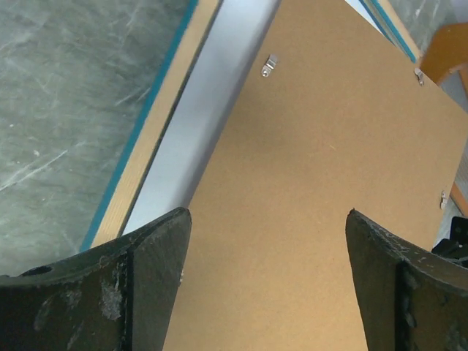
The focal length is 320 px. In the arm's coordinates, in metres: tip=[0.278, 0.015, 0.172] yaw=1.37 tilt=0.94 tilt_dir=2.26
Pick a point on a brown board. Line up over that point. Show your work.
Brown board: pixel (341, 140)
Going straight down, the gripper lands at: (148, 166)
Gap right in the picture ≈ 0.172 m
Gap up in the picture ≈ 0.019 m
Picture right, in the arm's axes = (cos(yaw), sin(yaw)) = (cos(1.37), sin(1.37)) = (0.199, 0.980)
Picture up, in the arm's axes = (-sin(yaw), cos(yaw)) = (-0.980, 0.199)
Move = gap right * picture right + gap up * picture up = 0.172 * (0.199, 0.980) + 0.019 * (-0.980, 0.199) = (0.016, 0.172) m
Target = tip + move = (0.278, 0.015) + (0.016, 0.172) = (0.294, 0.187) m
Length of the move = sqrt(0.016^2 + 0.172^2) = 0.173 m
Lined up before the move (within 0.02 m)? 0.173 >= 0.02, so no
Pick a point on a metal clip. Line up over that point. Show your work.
Metal clip: pixel (270, 63)
Going straight down, the gripper lands at: (148, 166)
Gap right in the picture ≈ 0.100 m
Gap up in the picture ≈ 0.089 m
Picture right, in the arm's axes = (cos(yaw), sin(yaw)) = (cos(1.37), sin(1.37)) = (0.199, 0.980)
Picture up, in the arm's axes = (-sin(yaw), cos(yaw)) = (-0.980, 0.199)
Move = gap right * picture right + gap up * picture up = 0.100 * (0.199, 0.980) + 0.089 * (-0.980, 0.199) = (-0.067, 0.116) m
Target = tip + move = (0.278, 0.015) + (-0.067, 0.116) = (0.211, 0.131) m
Length of the move = sqrt((-0.067)^2 + 0.116^2) = 0.134 m
Lined up before the move (within 0.02 m)? 0.134 >= 0.02, so no
